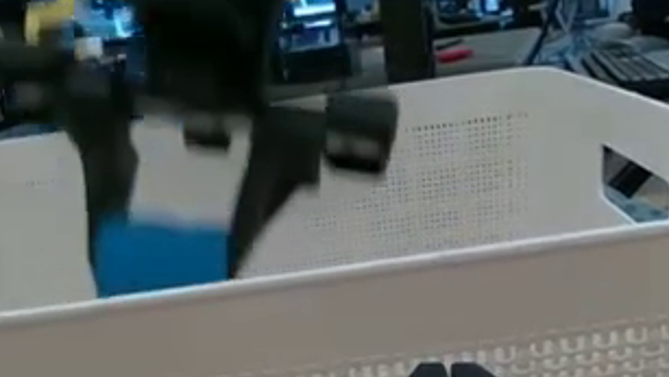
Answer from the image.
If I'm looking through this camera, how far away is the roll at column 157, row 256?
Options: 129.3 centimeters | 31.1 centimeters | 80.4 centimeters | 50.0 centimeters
31.1 centimeters

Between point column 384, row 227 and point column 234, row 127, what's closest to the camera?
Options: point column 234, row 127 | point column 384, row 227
point column 234, row 127

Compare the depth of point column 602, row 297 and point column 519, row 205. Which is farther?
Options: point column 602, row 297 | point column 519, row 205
point column 519, row 205

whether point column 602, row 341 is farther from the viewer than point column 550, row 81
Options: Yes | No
No

